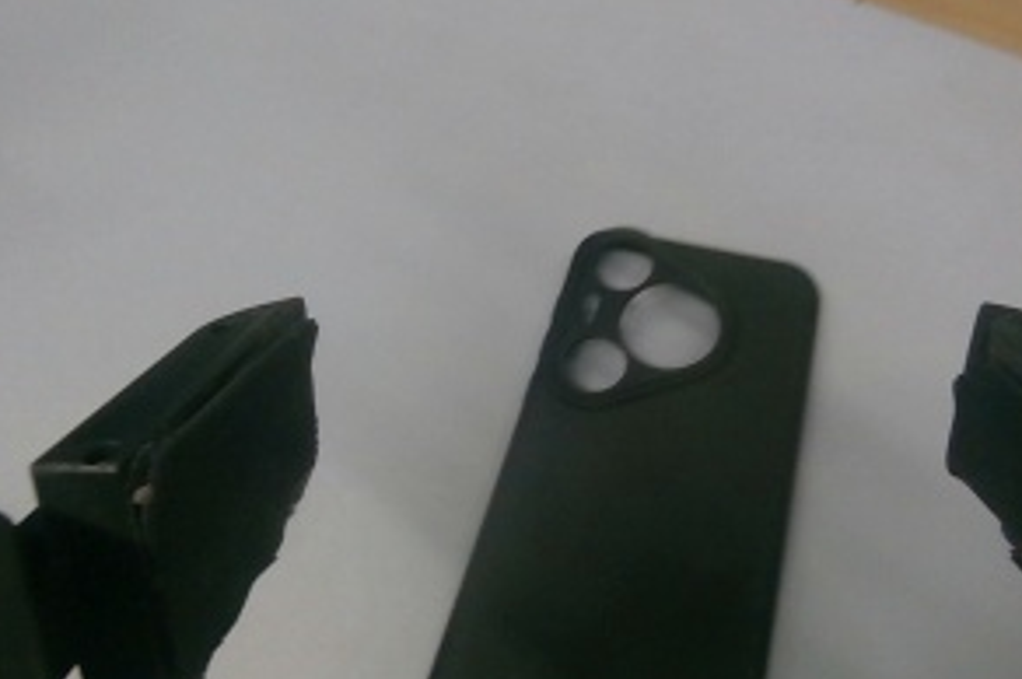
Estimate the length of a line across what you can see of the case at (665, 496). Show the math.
Real span ≈ 7.5 cm
Endpoints: (503, 471), (790, 516)
Apparent span = √((790 - 503)² + (516 - 471)²) = 291 px
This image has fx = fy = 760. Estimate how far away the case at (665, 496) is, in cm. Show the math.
Depth = focal length · real span / apparent span = 760 · 7.5 / 291 = 19.6 cm
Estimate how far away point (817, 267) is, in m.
0.24
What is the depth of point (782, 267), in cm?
23.2
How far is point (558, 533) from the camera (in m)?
0.20
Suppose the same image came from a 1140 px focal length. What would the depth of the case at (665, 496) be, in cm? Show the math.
Depth = focal length · real span / apparent span = 1140 · 7.5 / 291 = 29.4 cm
